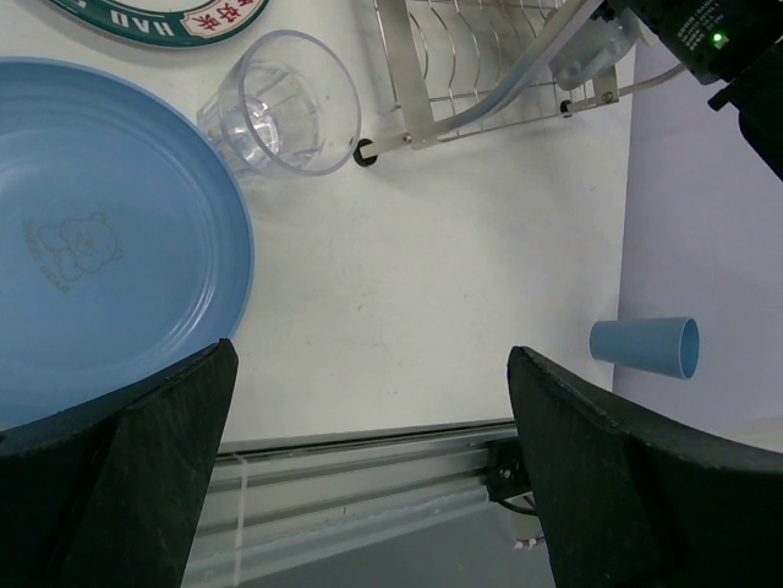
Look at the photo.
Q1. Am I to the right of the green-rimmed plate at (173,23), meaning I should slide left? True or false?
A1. true

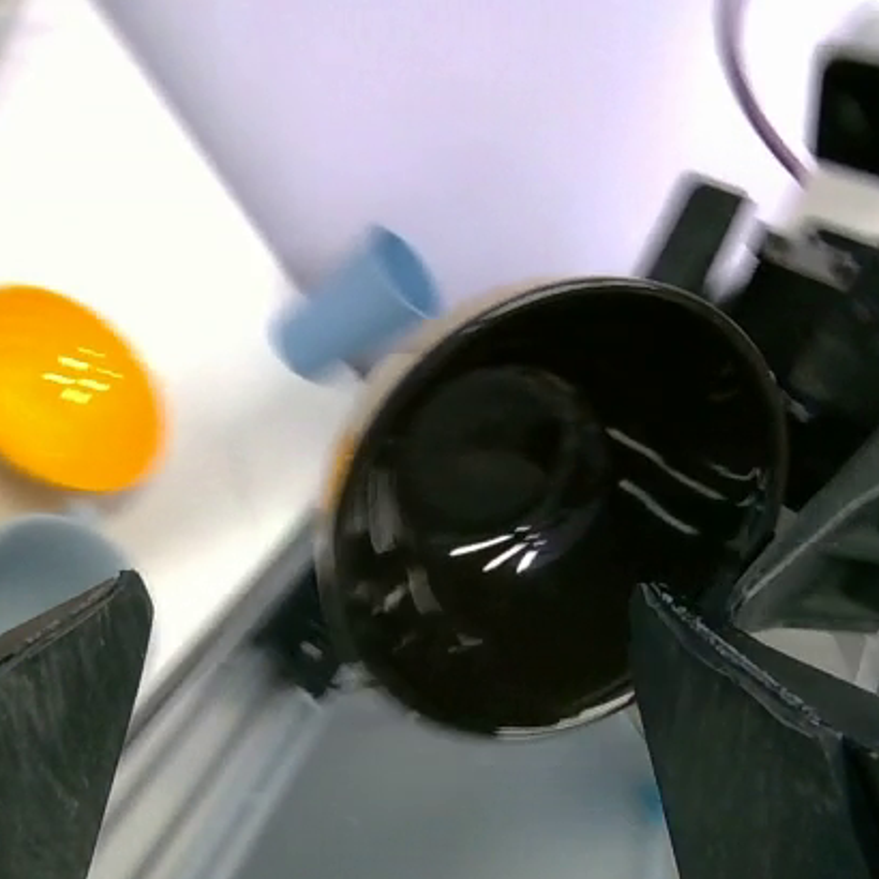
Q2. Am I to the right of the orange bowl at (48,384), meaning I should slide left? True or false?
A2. true

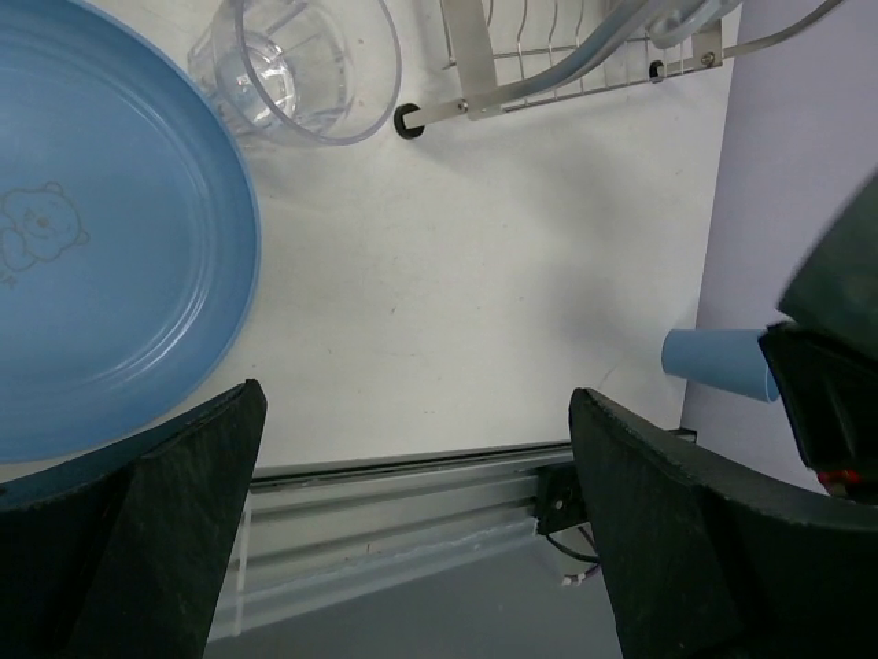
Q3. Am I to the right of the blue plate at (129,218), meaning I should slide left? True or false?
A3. true

